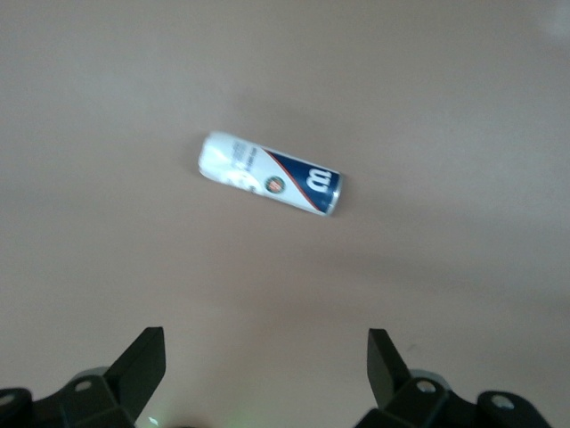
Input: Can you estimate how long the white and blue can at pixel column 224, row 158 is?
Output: 212 mm
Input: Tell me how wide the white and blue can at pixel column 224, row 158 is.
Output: 68 mm
